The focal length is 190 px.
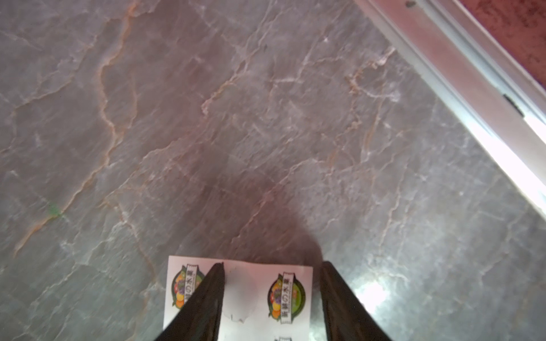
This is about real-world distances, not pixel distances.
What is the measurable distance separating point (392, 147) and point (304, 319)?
9.4 cm

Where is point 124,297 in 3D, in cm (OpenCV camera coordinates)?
(-7.6, 6.4, 10.0)

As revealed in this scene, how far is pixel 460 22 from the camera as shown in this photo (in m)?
0.116

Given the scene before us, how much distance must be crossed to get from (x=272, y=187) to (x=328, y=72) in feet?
0.212

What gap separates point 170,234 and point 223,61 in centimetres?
9.1

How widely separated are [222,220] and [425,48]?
0.141 meters

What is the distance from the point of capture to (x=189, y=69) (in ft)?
0.345

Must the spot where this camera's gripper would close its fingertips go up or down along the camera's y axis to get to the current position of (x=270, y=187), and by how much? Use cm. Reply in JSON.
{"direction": "up", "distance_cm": 4.1}

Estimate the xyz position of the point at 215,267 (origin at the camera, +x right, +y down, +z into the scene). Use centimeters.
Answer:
(-2.5, 4.3, 8.8)

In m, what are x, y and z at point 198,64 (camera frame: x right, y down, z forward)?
(-0.039, -0.052, 0.105)

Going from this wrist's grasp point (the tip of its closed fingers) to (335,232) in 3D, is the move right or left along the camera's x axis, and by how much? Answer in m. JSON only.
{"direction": "right", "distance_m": 0.033}

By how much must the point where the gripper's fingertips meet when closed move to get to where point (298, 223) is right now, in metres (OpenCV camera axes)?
(0.014, -0.024, 0.004)

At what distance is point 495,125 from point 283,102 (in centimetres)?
11.3

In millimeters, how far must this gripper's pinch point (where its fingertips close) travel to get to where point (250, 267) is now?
11

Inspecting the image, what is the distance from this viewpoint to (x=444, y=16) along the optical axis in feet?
0.374

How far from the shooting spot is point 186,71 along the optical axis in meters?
0.105

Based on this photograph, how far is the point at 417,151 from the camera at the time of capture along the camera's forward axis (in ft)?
0.326

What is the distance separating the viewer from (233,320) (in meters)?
0.097

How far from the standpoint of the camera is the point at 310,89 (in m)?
0.103

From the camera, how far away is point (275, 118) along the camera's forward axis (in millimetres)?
102

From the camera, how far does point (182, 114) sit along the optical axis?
0.104 metres

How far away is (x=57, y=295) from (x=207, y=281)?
9.0 centimetres
